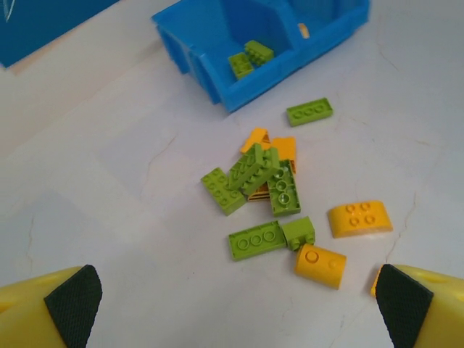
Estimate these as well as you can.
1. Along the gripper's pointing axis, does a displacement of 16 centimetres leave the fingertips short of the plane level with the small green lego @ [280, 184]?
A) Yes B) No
A
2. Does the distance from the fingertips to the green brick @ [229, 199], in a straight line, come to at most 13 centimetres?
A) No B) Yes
A
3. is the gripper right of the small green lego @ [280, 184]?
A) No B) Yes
A
